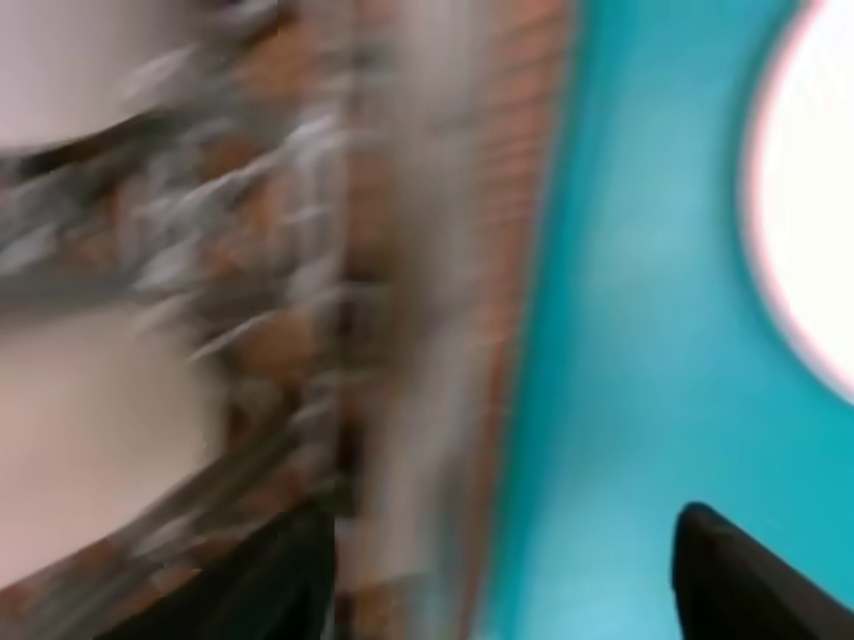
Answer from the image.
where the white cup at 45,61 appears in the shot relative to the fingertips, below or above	Above
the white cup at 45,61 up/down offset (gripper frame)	6.8 cm up
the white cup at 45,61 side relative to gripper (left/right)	Left
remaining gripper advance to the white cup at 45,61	6.7 cm
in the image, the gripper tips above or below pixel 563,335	Below
